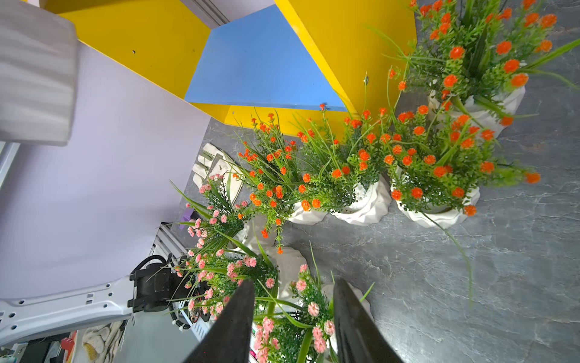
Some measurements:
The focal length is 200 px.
How far left/right, up/down and in/out from the fingertips is the orange-blossomed potted plant at (484, 46), in inches? Answer: 6.3 inches right, 4.0 inches up, 5.3 inches forward
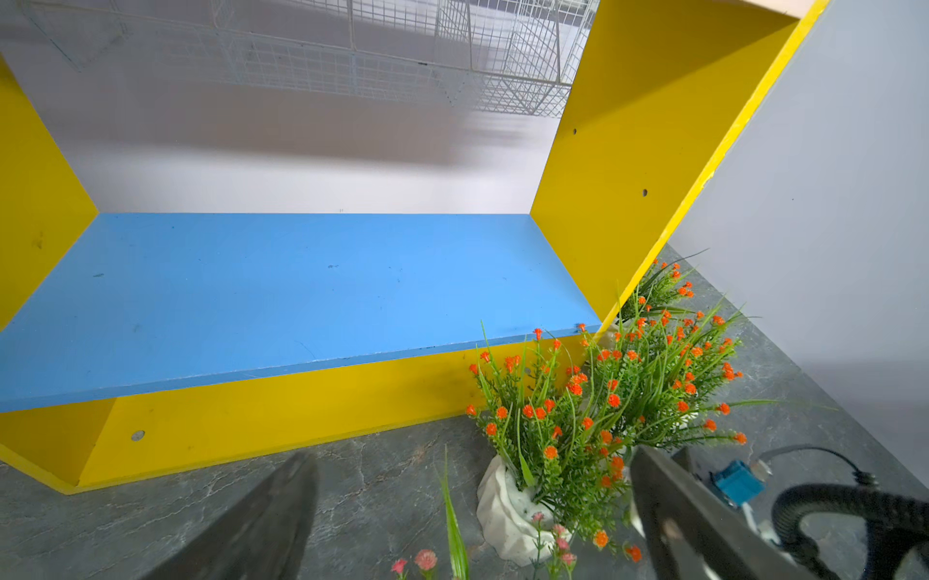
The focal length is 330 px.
How far left/right, up/down and in/out from the fingertips is the white pot at (508, 508), in inches? Answer: 1.3 inches right, 7.7 inches down, 4.1 inches forward
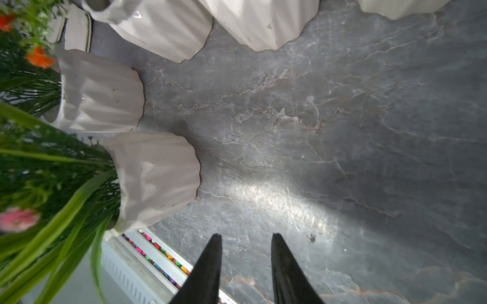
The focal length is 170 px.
How far left/right, up/down and in/out from the fingertips is the white pot at (168, 26), in inches? Answer: 2.7 inches left, 4.3 inches up, 4.5 inches forward
